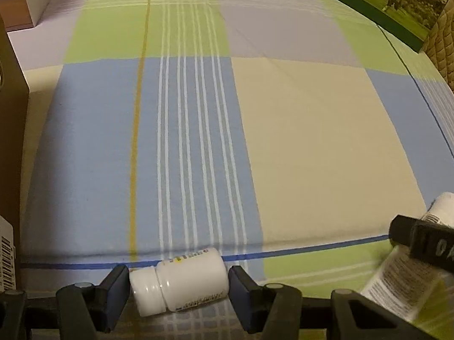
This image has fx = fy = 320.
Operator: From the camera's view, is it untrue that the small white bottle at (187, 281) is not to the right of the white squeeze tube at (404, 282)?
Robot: No
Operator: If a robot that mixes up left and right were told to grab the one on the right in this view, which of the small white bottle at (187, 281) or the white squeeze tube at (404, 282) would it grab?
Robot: The small white bottle
